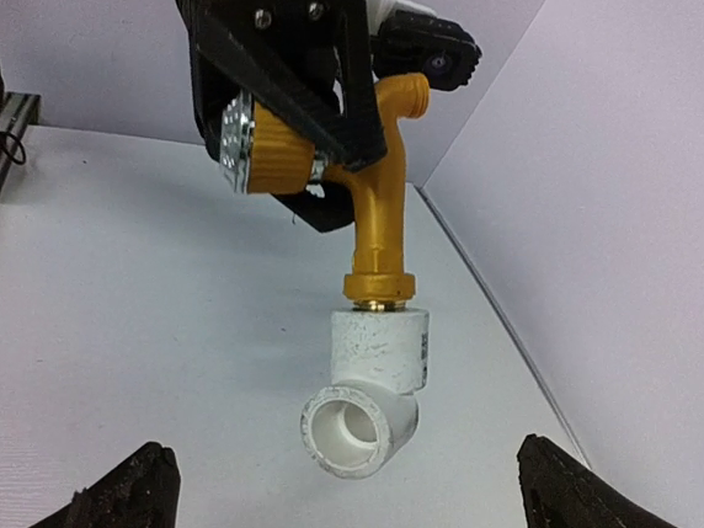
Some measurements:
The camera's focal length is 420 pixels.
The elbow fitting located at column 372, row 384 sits 13.3 cm from the camera.
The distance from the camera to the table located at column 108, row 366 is 32.5 cm.
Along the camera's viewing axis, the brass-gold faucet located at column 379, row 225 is 15.0 cm out.
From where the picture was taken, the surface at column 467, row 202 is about 80.7 cm away.
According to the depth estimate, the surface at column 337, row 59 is 14.8 cm from the camera.
